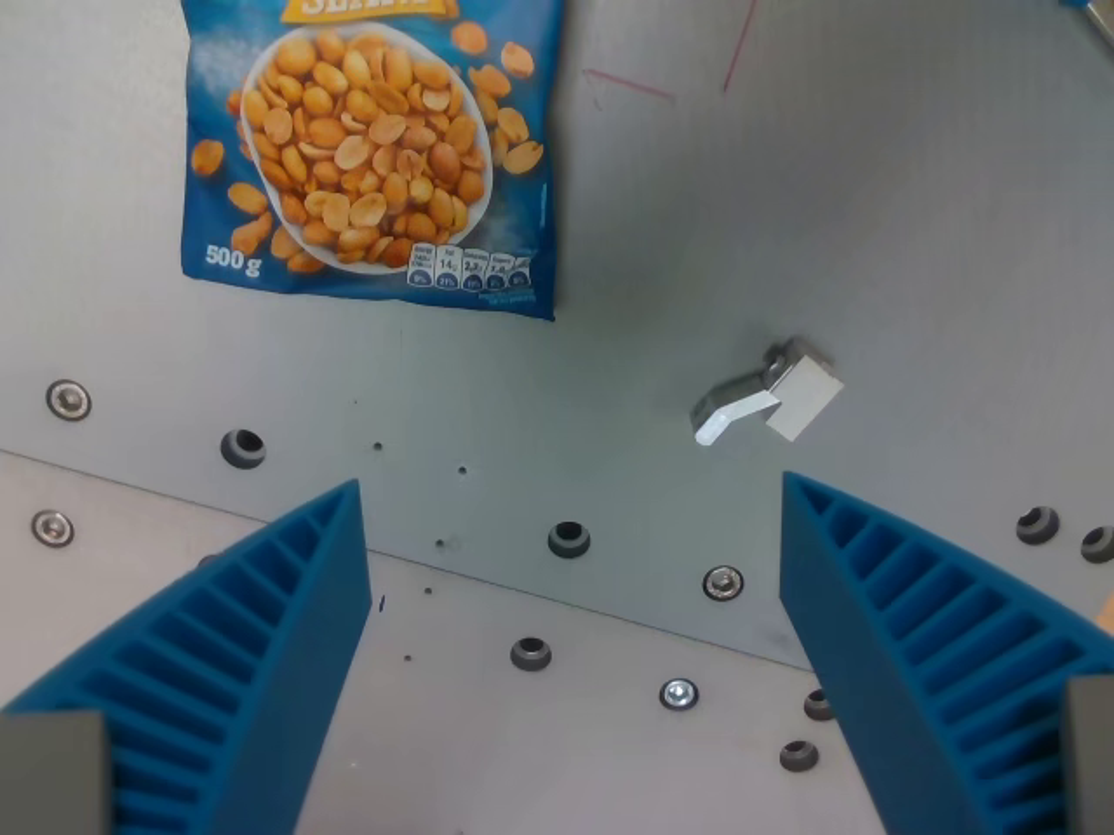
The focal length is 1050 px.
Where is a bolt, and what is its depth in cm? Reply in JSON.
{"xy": [68, 397], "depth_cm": 42.0}
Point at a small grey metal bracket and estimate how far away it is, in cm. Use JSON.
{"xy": [770, 400], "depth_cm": 39.8}
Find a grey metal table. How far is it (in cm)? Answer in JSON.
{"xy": [907, 209], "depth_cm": 39.1}
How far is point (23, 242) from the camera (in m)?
0.397
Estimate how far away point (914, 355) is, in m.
0.412
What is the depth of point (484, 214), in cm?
36.4
